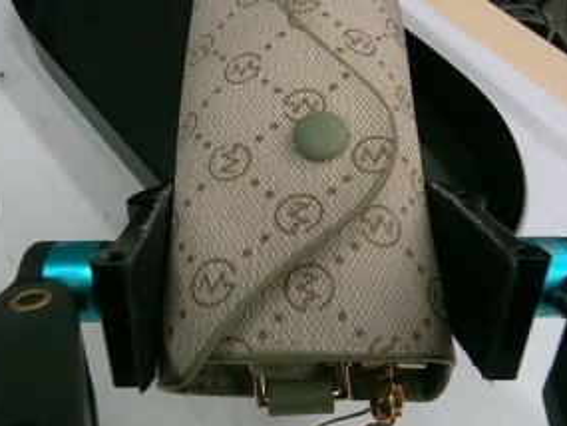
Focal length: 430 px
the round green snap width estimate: 0.011 m
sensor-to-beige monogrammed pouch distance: 0.086 m
